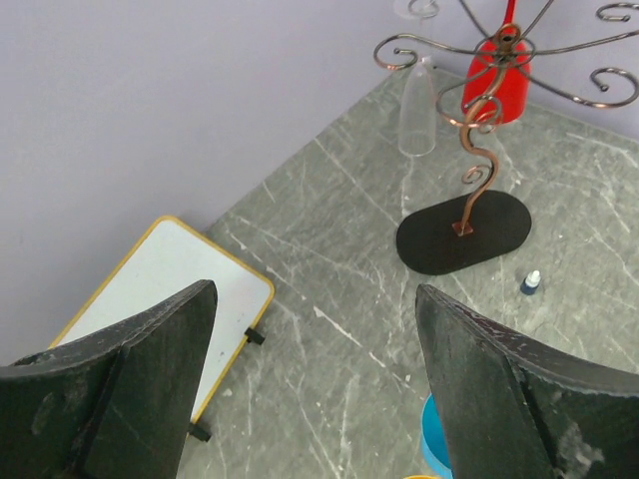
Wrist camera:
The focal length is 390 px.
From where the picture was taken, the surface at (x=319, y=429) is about 52.1 cm away.
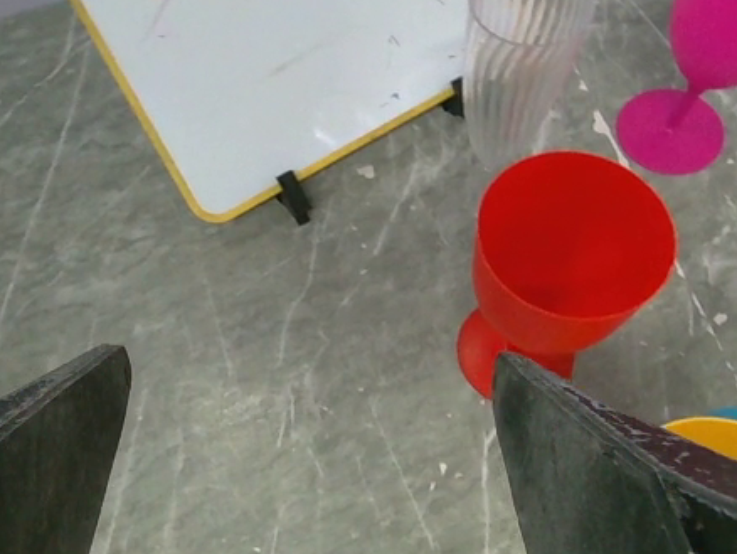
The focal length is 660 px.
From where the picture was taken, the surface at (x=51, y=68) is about 56.1 cm away.
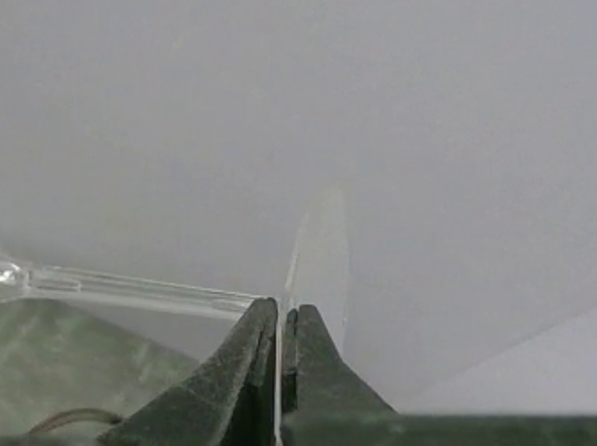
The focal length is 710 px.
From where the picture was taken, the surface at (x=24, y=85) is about 44.0 cm away.
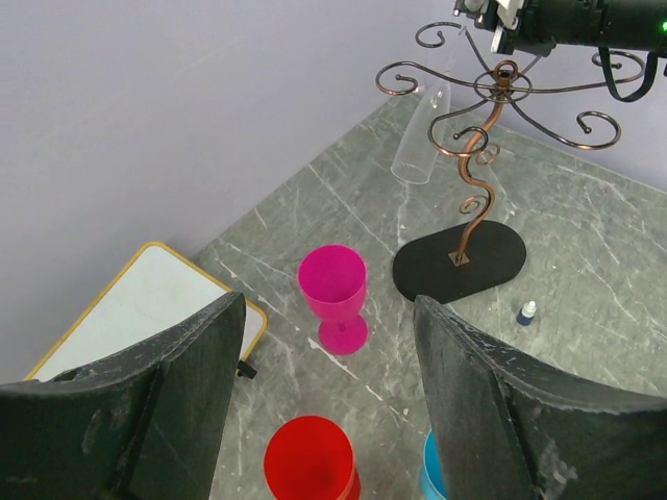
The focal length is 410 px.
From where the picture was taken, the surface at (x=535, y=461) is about 6.8 cm away.
